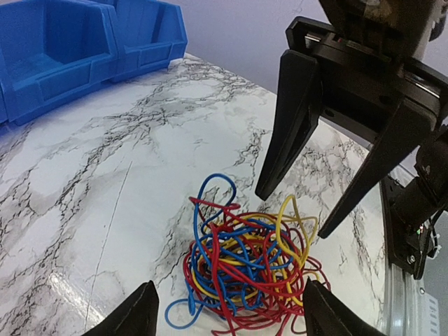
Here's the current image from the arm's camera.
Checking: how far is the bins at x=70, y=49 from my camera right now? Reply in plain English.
Along the camera's viewing axis, the bins at x=70, y=49 is 26.9 centimetres out.
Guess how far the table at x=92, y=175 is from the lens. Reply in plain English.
The table at x=92, y=175 has a depth from the camera of 18.7 centimetres.
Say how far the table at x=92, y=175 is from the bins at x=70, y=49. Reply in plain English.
In the real scene, the table at x=92, y=175 and the bins at x=70, y=49 are separated by 23.7 centimetres, point to point.
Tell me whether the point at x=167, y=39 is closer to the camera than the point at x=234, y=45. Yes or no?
yes
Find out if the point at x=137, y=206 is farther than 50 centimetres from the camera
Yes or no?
no
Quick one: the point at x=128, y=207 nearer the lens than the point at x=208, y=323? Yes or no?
no
